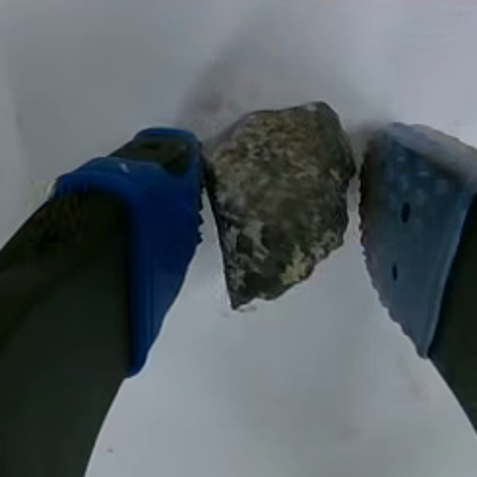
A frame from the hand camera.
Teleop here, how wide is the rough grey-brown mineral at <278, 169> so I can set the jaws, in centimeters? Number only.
2.3
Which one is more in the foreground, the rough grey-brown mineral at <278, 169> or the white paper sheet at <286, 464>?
rough grey-brown mineral
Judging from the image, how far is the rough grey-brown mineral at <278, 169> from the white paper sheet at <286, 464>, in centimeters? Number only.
6.5
